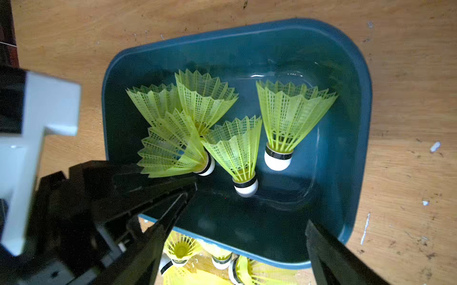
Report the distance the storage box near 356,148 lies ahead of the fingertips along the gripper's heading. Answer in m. 0.022 m.
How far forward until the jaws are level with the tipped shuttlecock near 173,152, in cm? 8.2 cm.
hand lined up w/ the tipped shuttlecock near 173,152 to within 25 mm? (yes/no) No.
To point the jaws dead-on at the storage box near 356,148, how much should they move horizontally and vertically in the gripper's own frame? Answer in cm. 7.5 cm right, then 4.2 cm up.
